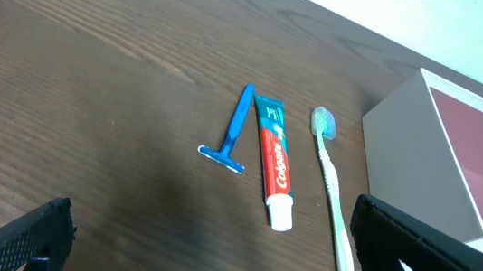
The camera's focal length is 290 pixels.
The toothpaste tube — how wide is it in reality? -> About 0.9 in across.
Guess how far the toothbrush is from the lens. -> 12.7 in.
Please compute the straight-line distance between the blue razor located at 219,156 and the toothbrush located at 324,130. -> Just about 5.3 in.
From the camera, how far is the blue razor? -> 10.3 in, roughly.
